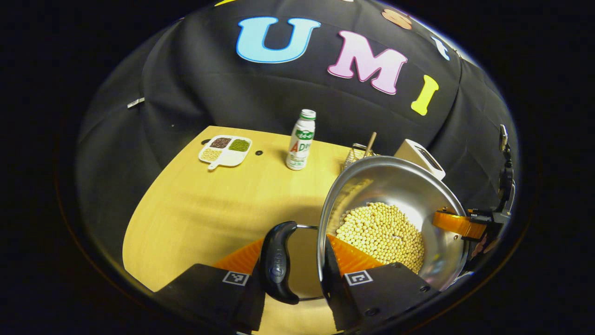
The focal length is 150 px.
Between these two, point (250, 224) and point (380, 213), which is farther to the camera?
point (250, 224)

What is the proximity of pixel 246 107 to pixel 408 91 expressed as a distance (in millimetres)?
774

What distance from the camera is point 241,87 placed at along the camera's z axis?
1.652 feet

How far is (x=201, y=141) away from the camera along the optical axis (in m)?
0.481

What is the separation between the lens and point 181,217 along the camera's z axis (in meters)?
0.253

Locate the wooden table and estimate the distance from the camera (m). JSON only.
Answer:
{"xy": [208, 204], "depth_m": 0.305}

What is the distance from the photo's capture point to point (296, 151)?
41.6 centimetres

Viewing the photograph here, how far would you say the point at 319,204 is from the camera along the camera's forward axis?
374 mm

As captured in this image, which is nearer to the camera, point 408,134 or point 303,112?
point 303,112

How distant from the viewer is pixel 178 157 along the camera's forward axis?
39.1cm

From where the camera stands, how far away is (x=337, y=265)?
0.077 m

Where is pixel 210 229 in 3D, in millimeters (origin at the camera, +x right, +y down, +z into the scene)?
(-187, 145, 260)

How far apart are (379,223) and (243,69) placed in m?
0.696

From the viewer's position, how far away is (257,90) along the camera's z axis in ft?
1.748

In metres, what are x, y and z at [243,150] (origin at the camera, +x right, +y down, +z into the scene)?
(-0.176, -0.072, 0.466)

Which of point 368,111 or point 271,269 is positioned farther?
point 368,111

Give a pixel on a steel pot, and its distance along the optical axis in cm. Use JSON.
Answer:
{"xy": [395, 186], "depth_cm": 21.5}

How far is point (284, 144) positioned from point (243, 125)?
24.0cm

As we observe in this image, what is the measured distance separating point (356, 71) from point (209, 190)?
735 mm

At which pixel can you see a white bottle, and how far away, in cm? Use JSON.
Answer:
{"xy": [300, 141], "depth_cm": 39.2}
